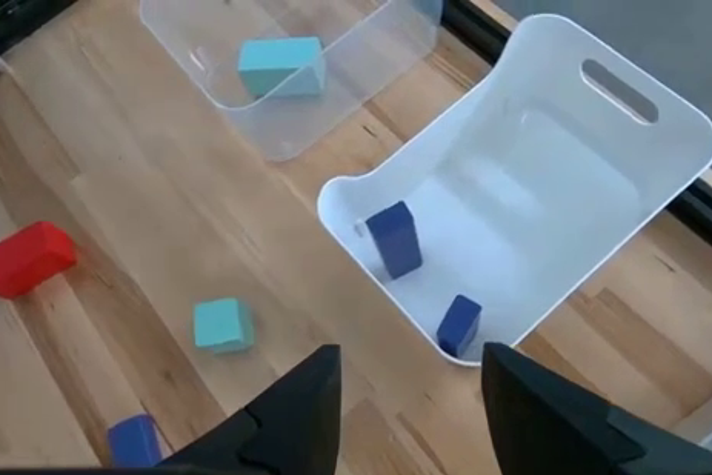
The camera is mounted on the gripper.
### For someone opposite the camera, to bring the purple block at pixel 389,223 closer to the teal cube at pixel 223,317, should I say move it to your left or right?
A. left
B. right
B.

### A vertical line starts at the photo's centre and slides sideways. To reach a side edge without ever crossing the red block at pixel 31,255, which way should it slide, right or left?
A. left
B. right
B.

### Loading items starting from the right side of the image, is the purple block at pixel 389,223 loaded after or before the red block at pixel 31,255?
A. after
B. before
B.

